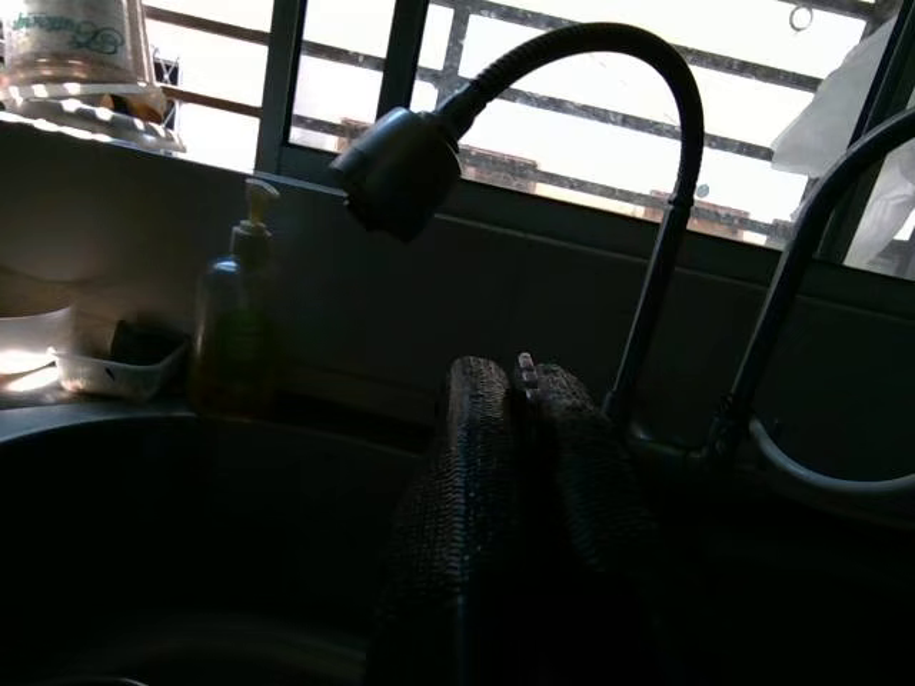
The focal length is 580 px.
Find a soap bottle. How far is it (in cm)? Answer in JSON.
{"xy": [233, 365], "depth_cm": 47.2}
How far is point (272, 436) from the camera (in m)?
0.482
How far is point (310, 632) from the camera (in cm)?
51.4
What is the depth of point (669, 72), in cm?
32.3
